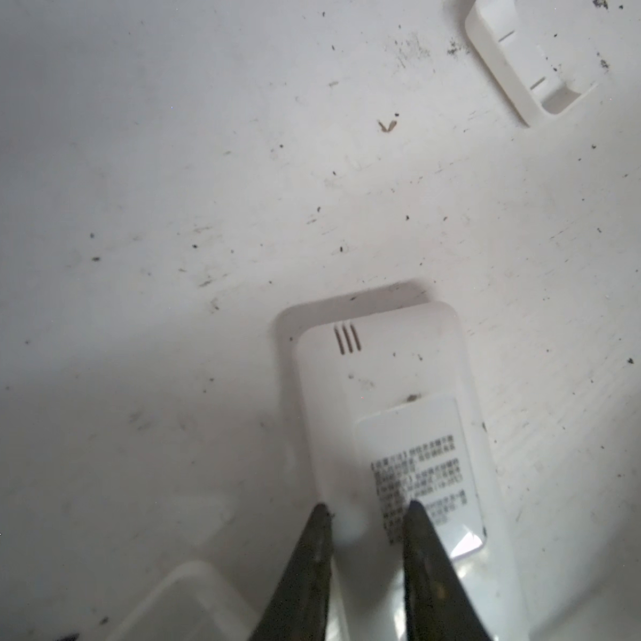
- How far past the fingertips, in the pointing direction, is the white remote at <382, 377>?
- 0.9 inches or so.
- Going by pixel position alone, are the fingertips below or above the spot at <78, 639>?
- In the frame, the fingertips are above the spot at <78, 639>.
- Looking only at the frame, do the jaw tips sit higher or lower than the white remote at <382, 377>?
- In the frame, the jaw tips appear lower than the white remote at <382, 377>.
